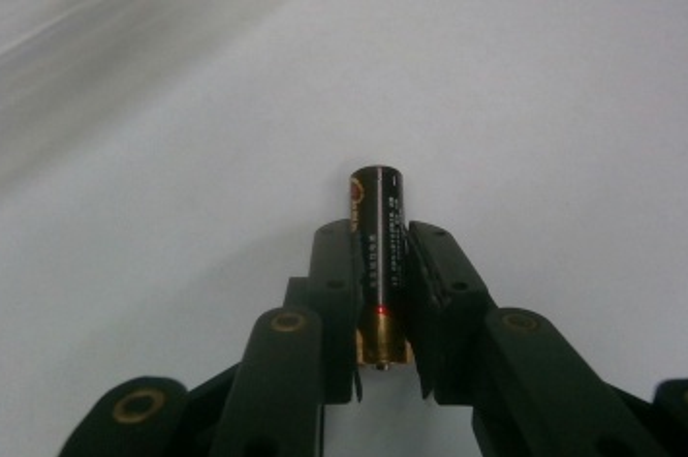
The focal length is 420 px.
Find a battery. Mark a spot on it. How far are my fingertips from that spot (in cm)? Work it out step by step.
Where the fingertips would meet: pixel (375, 260), depth ≈ 11.4 cm
Battery: pixel (376, 210), depth ≈ 9.3 cm
Forward = object depth - fingertip depth = 9.3 - 11.4 = -2.1 cm
Right of the fingertips ≈ -0.1 cm
Down from the fingertips ≈ -1.2 cm
Total distance = √(forward² + right² + down²) = √((-2.1)² + (-0.1)² + (-1.2)²) = 2.4 cm
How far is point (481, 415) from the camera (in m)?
0.073
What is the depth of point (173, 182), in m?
0.115
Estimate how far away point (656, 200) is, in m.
0.137
